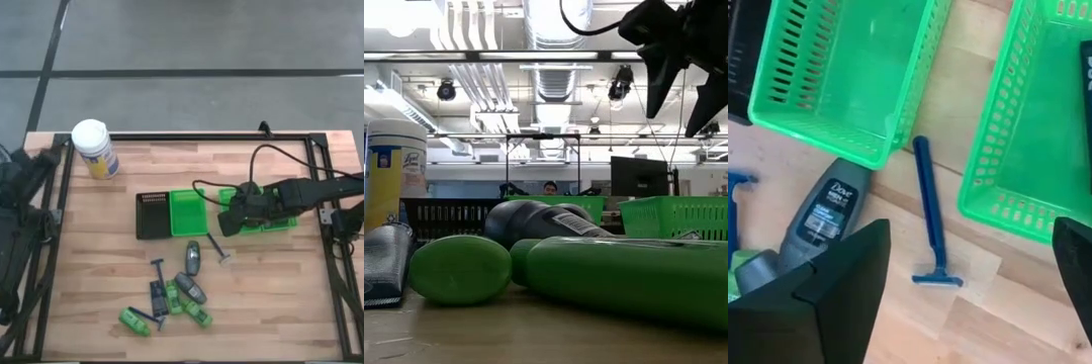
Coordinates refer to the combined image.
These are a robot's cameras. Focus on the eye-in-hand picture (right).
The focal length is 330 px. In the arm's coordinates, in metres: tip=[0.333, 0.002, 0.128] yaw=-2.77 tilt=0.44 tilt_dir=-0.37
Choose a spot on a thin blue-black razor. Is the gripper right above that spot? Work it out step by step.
Thin blue-black razor: pixel (927, 211)
Going straight down, the gripper lands at: (1025, 195)
Offset right in the image ≈ -0.072 m
Offset up in the image ≈ -0.015 m
Image right, in the arm's axes = (cos(yaw), sin(yaw)) = (cos(-2.77), sin(-2.77)) = (-0.932, -0.363)
Image up, in the arm's axes = (-sin(yaw), cos(yaw)) = (0.363, -0.932)
Move = offset right × image right + offset up × image up = -0.072 × (-0.932, -0.363) + (-0.015) × (0.363, -0.932) = (0.062, 0.040) m
New position = tip + move = (0.333, 0.002) + (0.062, 0.040) = (0.395, 0.042) m
Length of the move = √(0.062² + 0.040²) = 0.074 m
Lined up (within 0.02 m)? 0.074 ≥ 0.02, so no
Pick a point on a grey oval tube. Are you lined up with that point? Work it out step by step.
Grey oval tube: pixel (823, 218)
Going straight down, the gripper lands at: (1025, 195)
Offset right in the image ≈ -0.144 m
Offset up in the image ≈ -0.020 m
Image right, in the arm's axes = (cos(yaw), sin(yaw)) = (cos(-2.77), sin(-2.77)) = (-0.932, -0.363)
Image up, in the arm's axes = (-sin(yaw), cos(yaw)) = (0.363, -0.932)
Move = offset right × image right + offset up × image up = -0.144 × (-0.932, -0.363) + (-0.020) × (0.363, -0.932) = (0.127, 0.071) m
New position = tip + move = (0.333, 0.002) + (0.127, 0.071) = (0.460, 0.073) m
Length of the move = √(0.127² + 0.071²) = 0.145 m
Lined up (within 0.02 m)? 0.145 ≥ 0.02, so no
